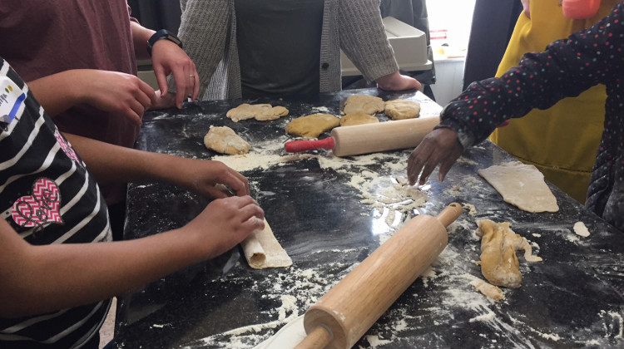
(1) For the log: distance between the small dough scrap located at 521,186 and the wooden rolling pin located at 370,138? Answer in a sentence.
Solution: The vector from the small dough scrap located at 521,186 to the wooden rolling pin located at 370,138 has a length of 31.4 centimetres.
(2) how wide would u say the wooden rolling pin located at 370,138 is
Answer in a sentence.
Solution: The breadth of the wooden rolling pin located at 370,138 is about 5.6 centimetres.
